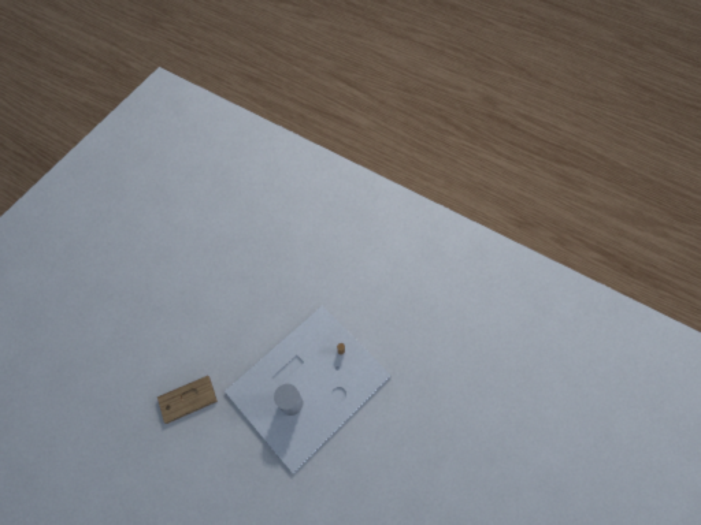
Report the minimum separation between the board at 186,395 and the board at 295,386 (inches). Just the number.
0.6

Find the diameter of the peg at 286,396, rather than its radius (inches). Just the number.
1.4

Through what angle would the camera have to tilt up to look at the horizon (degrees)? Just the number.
65

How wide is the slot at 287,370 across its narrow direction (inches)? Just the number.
0.7

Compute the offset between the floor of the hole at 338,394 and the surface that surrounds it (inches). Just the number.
0.2

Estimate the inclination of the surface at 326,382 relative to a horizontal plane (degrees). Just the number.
1

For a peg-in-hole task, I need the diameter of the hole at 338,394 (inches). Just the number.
1.0

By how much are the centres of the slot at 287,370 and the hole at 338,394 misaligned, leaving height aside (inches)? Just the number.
3.6

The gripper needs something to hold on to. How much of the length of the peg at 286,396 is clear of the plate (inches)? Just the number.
2.7

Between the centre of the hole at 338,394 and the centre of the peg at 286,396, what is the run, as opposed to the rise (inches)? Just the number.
3.0

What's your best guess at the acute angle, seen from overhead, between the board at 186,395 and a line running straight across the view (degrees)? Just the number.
24

